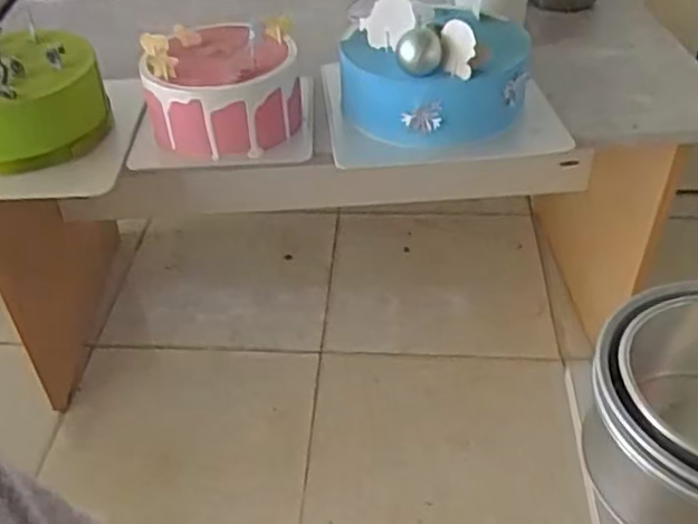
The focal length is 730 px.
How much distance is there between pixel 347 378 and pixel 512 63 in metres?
0.590

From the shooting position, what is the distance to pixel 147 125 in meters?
0.794

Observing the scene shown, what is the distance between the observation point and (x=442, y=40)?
2.518 feet

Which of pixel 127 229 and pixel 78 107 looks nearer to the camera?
pixel 78 107

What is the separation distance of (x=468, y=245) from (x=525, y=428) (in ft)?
1.565

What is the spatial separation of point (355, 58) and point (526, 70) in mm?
191

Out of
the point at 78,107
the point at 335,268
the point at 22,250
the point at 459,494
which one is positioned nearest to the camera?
the point at 78,107

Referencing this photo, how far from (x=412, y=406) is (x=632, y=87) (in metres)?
0.560

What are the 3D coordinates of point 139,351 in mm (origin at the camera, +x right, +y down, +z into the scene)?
(-365, 155, 1254)

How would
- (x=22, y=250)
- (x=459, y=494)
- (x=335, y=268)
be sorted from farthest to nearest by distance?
(x=335, y=268), (x=22, y=250), (x=459, y=494)

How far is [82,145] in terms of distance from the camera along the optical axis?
811mm

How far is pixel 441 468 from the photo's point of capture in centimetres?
106.4

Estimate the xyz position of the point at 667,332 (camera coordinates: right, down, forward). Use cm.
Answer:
(23.6, 5.2, 54.2)

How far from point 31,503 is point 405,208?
1.275 meters

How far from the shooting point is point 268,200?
107.6cm

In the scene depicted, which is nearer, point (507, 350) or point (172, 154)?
point (172, 154)

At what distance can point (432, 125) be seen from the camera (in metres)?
0.797

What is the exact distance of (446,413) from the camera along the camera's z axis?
3.723 ft

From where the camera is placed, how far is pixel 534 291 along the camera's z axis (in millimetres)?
1380

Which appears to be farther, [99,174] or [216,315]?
[216,315]

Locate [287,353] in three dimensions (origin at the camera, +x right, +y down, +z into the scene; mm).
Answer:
(-104, 155, 1229)

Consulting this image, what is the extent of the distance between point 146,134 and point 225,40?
147 millimetres

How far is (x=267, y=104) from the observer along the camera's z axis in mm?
815
